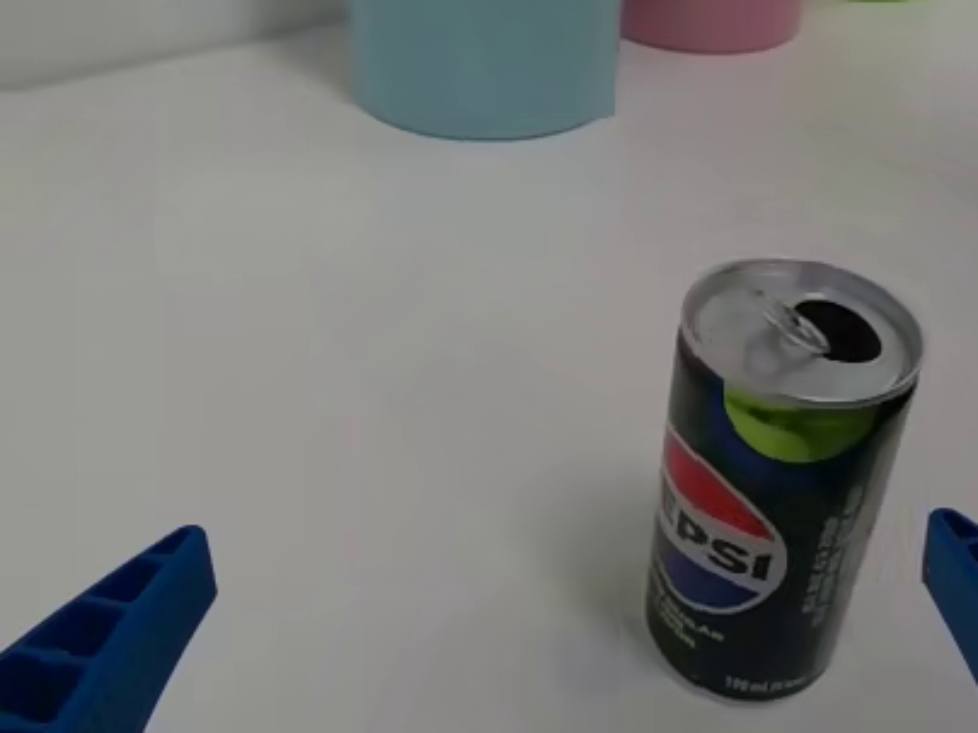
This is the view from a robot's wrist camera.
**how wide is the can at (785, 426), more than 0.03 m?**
yes

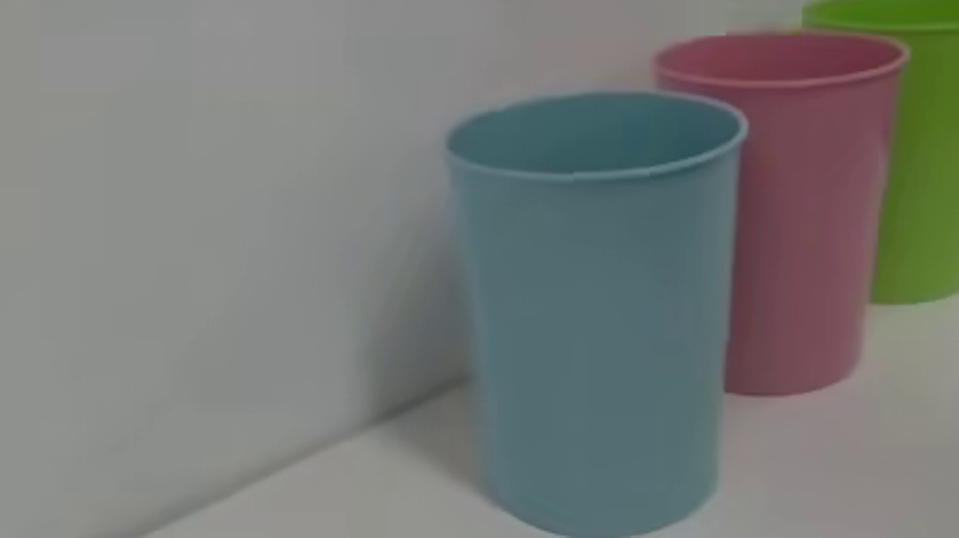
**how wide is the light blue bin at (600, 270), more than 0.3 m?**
no

